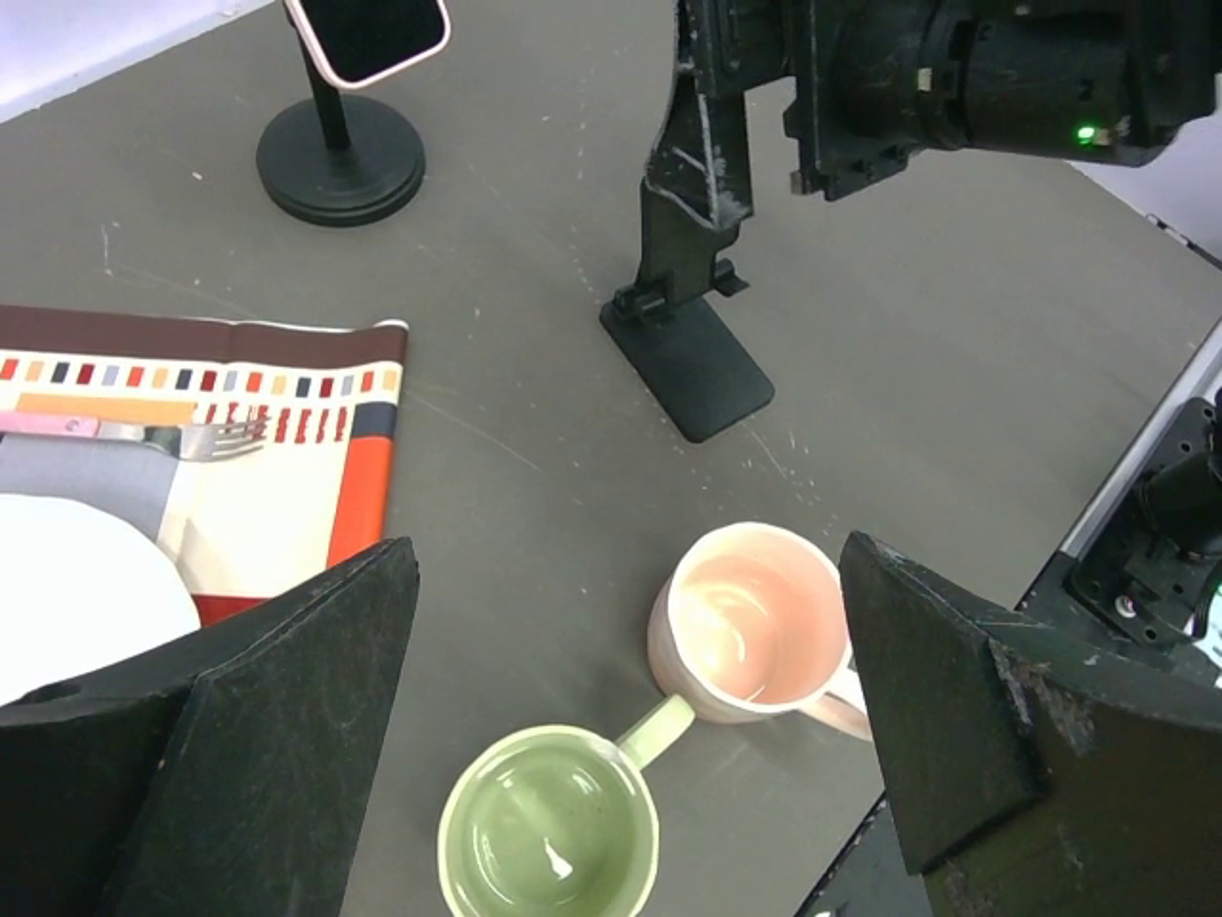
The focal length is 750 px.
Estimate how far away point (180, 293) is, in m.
0.469
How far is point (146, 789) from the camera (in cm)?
6.8
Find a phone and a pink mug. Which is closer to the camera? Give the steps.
Phone: pixel (358, 39), depth ≈ 37.1 cm
Pink mug: pixel (749, 629), depth ≈ 42.0 cm
Comparison: 37.1 < 42.0
Closer to the camera: phone
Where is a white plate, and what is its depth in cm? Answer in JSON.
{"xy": [90, 593], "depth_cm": 36.9}
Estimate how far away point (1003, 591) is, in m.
0.457
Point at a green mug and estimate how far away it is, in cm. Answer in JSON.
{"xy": [548, 822], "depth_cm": 36.5}
